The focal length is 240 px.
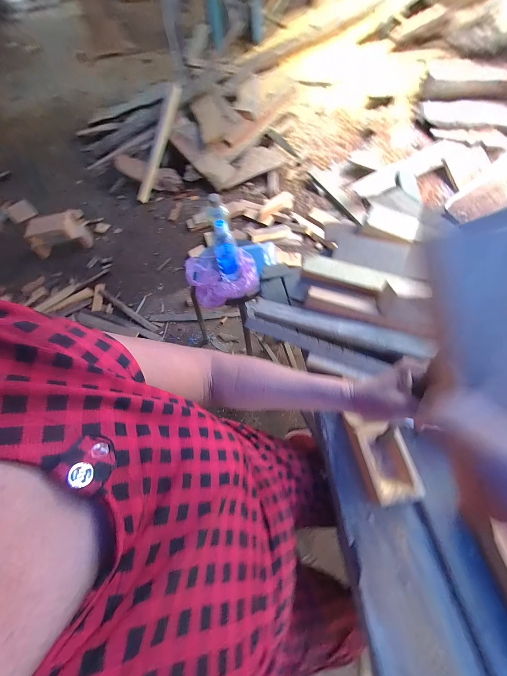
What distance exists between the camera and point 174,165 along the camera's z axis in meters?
1.963

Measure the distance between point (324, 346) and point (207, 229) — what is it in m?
1.406

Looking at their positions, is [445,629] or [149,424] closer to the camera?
[149,424]

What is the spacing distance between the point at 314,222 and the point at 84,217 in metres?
1.760

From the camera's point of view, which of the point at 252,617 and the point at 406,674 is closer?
the point at 252,617

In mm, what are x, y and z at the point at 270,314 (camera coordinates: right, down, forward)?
(33, -47, 464)

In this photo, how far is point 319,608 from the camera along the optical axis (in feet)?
1.355

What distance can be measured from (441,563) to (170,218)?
195.3 centimetres

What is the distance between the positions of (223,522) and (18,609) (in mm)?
126

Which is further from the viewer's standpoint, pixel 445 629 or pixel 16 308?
pixel 445 629

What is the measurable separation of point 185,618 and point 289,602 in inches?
8.57

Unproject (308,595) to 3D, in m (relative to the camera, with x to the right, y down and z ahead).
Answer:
(0.097, 0.449, 0.414)

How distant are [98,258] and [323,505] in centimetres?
187.4

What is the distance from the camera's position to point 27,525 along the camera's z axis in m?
0.121

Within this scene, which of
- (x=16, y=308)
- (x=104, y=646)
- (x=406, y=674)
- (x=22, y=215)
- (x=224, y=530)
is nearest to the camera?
(x=104, y=646)

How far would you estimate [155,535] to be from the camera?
0.519 ft

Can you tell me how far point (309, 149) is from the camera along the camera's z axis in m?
2.126

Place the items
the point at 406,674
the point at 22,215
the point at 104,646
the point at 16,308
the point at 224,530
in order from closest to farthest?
the point at 104,646
the point at 16,308
the point at 224,530
the point at 406,674
the point at 22,215

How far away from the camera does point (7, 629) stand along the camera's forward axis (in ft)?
0.343

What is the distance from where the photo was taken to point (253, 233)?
1.529 meters

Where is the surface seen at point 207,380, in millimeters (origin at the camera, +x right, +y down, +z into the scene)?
(-60, 57, 314)

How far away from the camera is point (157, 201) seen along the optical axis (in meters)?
1.830

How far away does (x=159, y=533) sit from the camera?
0.161 m
